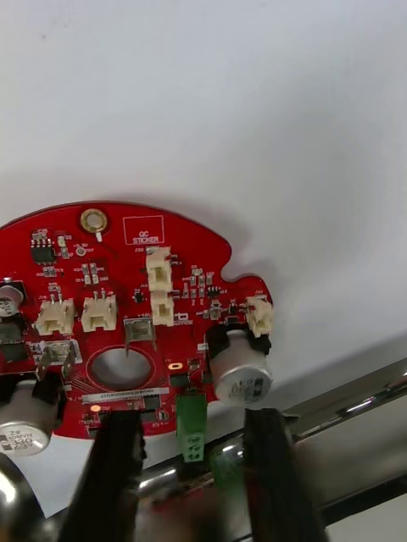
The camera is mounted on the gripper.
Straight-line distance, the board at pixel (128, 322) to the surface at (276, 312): 5 centimeters.
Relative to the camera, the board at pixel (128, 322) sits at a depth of 10 centimeters.
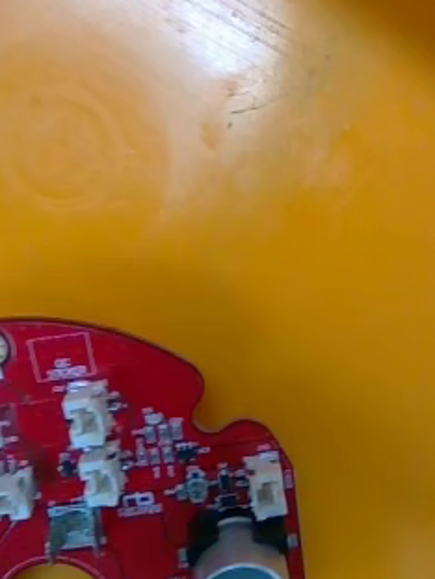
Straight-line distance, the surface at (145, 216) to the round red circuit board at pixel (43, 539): 6 centimeters.
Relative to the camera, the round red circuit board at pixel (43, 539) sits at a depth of 12 centimeters.
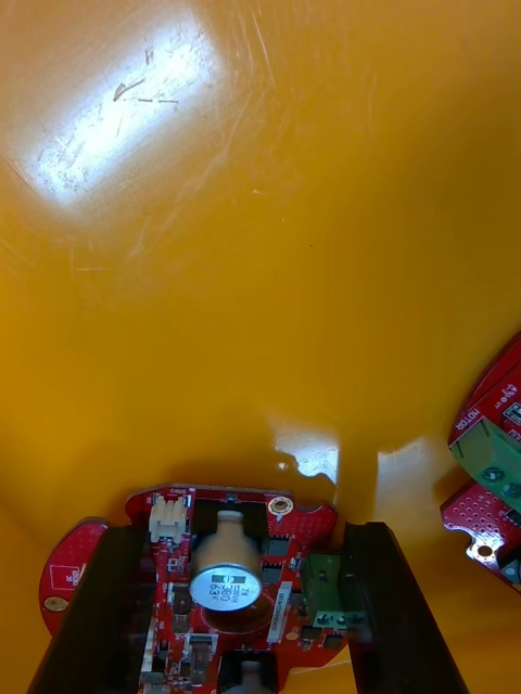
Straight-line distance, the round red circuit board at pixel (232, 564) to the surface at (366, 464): 4 centimeters.
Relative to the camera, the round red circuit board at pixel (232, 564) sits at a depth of 9 centimeters.
